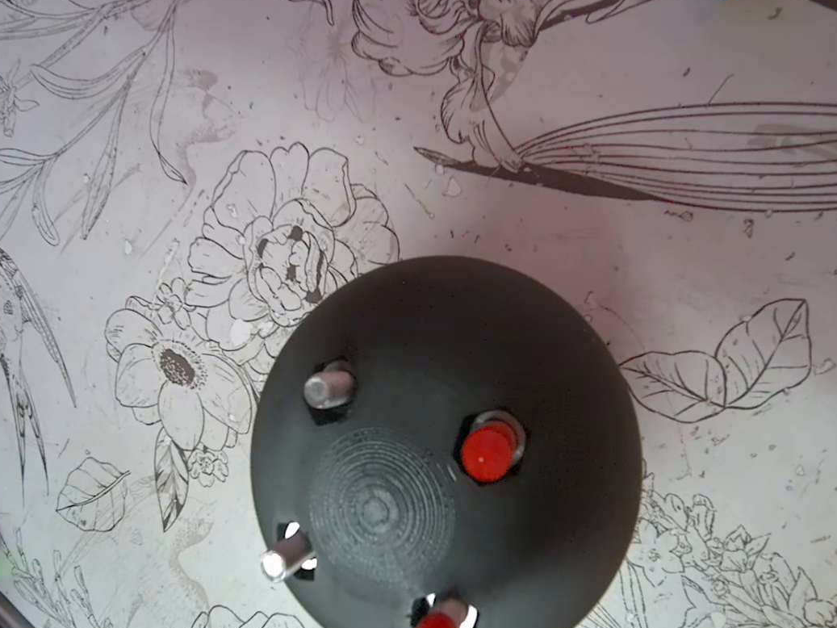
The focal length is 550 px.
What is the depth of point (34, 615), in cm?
33.0
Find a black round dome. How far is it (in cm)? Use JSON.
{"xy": [454, 339], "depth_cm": 12.8}
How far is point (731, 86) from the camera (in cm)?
19.5
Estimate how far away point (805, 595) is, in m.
0.198
